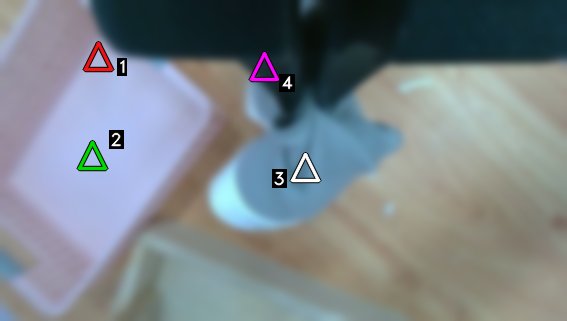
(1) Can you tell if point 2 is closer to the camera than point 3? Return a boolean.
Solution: false
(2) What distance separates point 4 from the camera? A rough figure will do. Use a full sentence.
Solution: The camera sees point 4 at a depth of 8 centimeters.
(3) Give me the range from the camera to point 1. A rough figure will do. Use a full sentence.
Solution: Seen from the camera, point 1 lies at a depth of 39 centimeters.
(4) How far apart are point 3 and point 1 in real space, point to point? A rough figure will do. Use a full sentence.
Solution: The distance of point 3 from point 1 is about 37 centimeters.
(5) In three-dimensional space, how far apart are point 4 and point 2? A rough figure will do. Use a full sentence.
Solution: The actual distance between point 4 and point 2 is close to 40 centimeters.
